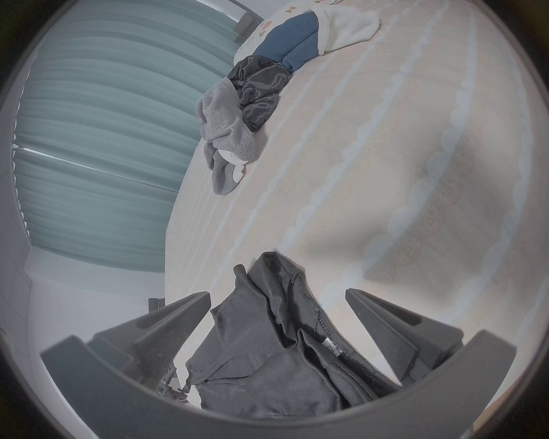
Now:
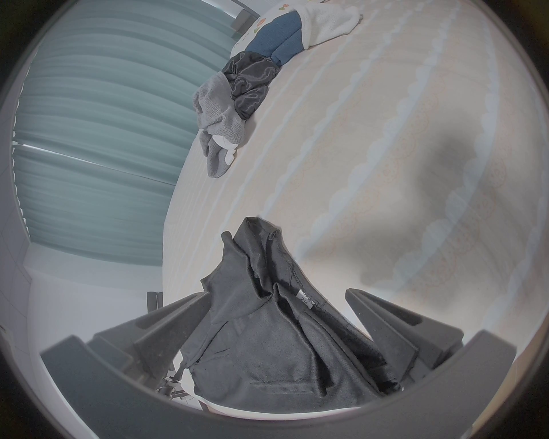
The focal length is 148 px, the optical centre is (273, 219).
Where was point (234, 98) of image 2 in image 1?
[242, 107]
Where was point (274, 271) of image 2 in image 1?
[297, 315]
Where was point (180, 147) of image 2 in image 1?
[182, 154]
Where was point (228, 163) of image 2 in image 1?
[236, 180]
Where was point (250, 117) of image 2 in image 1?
[260, 129]
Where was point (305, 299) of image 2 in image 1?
[332, 347]
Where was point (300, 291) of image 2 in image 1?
[327, 339]
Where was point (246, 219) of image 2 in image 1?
[263, 255]
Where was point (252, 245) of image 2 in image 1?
[272, 287]
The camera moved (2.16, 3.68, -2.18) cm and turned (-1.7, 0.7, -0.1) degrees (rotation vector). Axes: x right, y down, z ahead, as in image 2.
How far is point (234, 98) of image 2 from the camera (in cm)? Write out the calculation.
Match in image 1: (242, 107)
Lens distortion: too large to triangulate
Depth by eye ≈ 27.1 cm
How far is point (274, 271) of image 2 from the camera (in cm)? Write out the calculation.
Match in image 1: (297, 315)
Lens distortion: too large to triangulate
Depth by eye ≈ 15.8 cm
